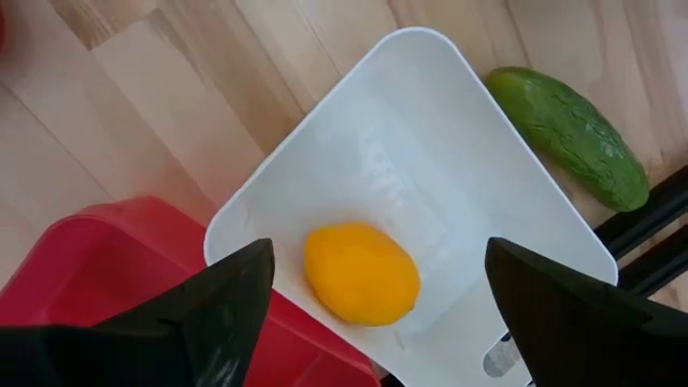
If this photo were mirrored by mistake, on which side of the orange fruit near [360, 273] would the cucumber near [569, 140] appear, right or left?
left
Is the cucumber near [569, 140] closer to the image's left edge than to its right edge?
no
